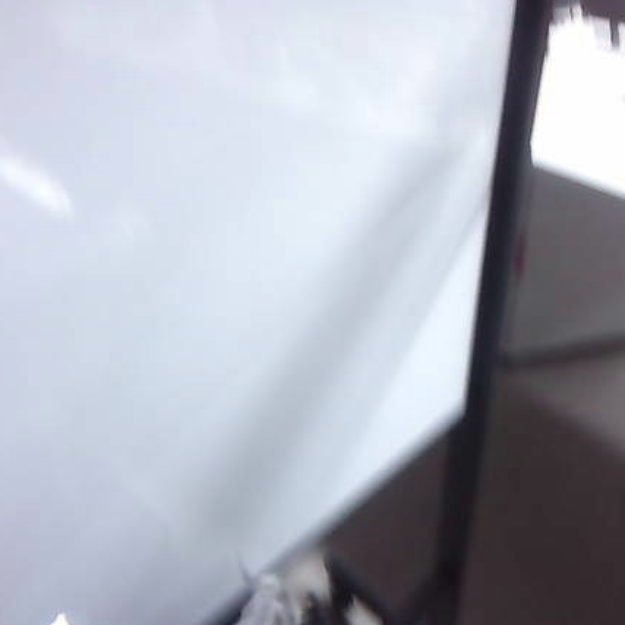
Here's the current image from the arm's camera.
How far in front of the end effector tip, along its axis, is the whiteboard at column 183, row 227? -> approx. 29.6 centimeters
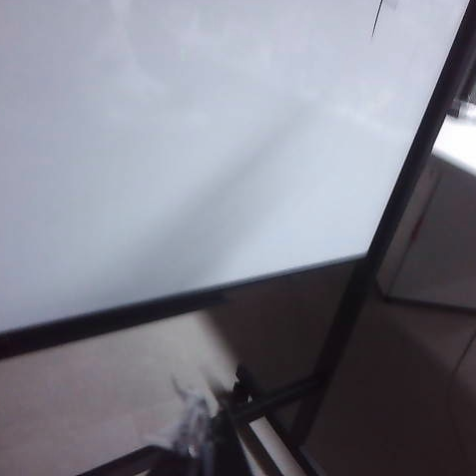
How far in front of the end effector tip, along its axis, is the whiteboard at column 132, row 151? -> approx. 38.5 centimeters
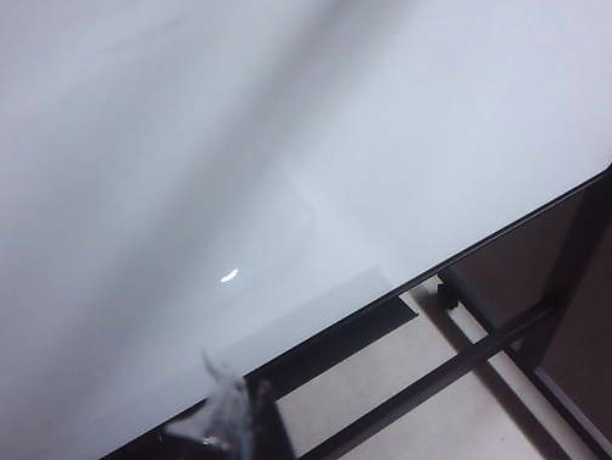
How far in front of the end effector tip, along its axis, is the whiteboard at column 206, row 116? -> approx. 23.8 centimeters
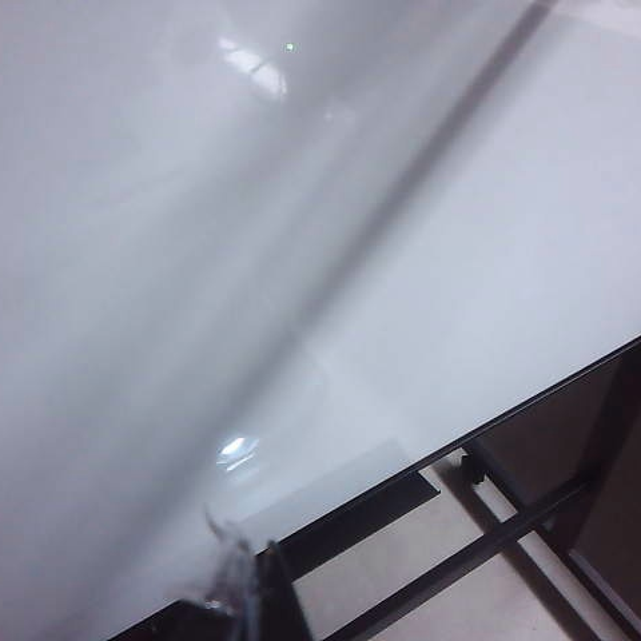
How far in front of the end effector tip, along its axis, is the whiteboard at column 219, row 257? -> approx. 23.5 centimeters
